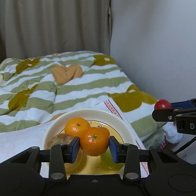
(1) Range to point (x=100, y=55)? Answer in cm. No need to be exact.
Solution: 110 centimetres
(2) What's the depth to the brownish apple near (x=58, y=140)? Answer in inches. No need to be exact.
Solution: 8 inches
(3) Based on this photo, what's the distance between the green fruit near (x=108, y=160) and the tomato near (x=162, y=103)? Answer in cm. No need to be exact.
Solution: 14 centimetres
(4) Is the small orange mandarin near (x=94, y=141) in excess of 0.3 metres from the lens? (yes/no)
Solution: No
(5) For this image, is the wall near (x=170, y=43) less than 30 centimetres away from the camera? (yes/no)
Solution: No
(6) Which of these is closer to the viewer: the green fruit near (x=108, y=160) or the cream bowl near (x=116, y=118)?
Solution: The green fruit
